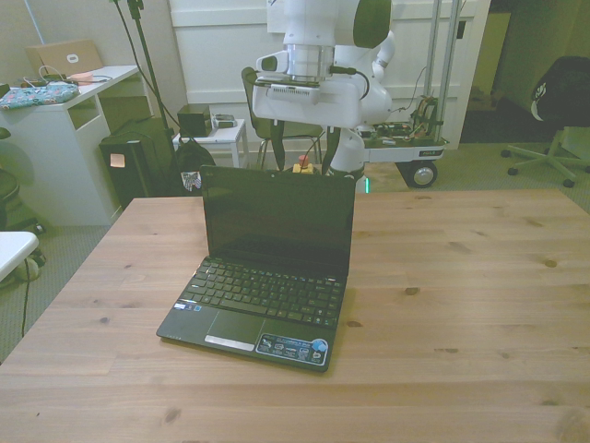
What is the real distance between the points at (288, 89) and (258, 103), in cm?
6.3
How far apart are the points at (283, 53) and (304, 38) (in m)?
0.04
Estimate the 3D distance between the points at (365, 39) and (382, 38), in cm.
3.3
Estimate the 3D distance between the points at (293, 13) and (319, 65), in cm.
8.5
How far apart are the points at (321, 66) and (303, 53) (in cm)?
3.4
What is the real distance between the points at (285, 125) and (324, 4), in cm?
21.0
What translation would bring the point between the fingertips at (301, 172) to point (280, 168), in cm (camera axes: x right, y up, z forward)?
-4.1, 0.8, 0.3
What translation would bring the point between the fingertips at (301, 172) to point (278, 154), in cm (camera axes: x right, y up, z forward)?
-4.4, 3.2, -0.8
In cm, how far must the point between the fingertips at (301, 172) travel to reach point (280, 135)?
8.0
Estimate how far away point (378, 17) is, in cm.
59.9
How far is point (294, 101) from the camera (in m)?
0.63
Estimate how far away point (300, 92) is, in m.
0.62
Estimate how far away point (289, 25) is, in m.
0.57
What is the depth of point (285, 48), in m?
0.59
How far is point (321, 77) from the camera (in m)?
0.60
